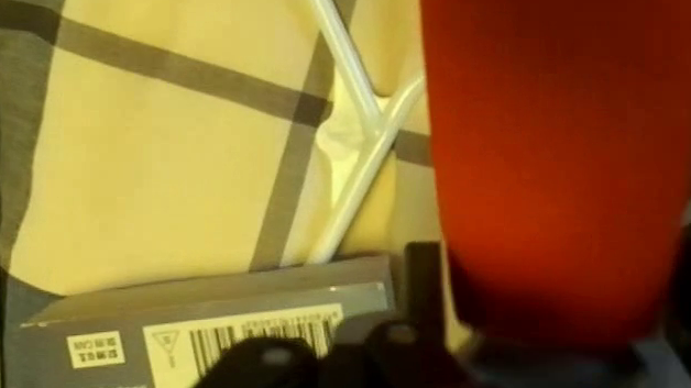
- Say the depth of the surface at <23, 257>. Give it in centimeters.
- It's about 26.6 cm away.
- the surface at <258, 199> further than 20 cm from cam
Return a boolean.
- True
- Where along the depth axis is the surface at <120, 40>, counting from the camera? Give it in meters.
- Looks like 0.252 m.
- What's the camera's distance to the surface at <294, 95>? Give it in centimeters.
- The camera is 25.0 cm from the surface at <294, 95>.
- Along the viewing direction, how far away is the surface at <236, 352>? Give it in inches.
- Roughly 4.7 in.
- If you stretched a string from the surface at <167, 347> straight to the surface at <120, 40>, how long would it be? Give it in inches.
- Estimated: 3.7 in.
